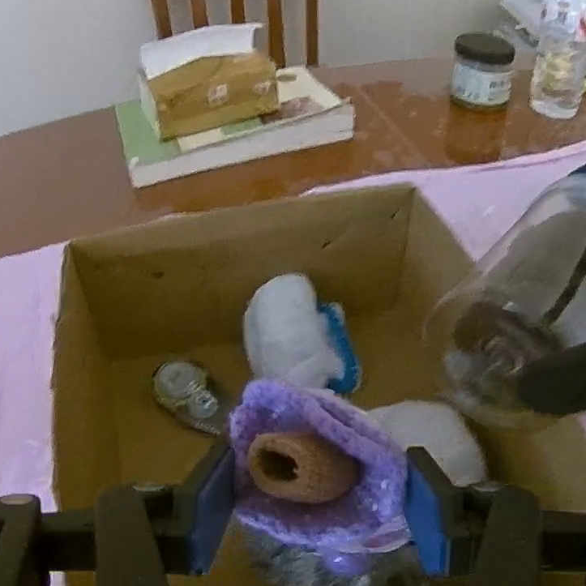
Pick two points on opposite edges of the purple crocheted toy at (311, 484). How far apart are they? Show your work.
Physical size ≈ 3.6 cm
Edges: (300, 545), (329, 395)
Apparent size = √((329 − 300)² + (545 − 395)²) = 153 px
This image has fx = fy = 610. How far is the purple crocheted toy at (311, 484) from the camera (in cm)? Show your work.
Distance = focal length × physical size ÷ apparent size = 610 × 3.6 ÷ 153 = 14.4 cm
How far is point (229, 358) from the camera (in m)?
0.405
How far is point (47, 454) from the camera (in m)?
0.357
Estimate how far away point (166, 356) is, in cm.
40.6
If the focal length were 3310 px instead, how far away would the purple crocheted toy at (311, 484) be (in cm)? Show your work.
Distance = focal length × physical size ÷ apparent size = 3310 × 3.6 ÷ 153 = 77.9 cm
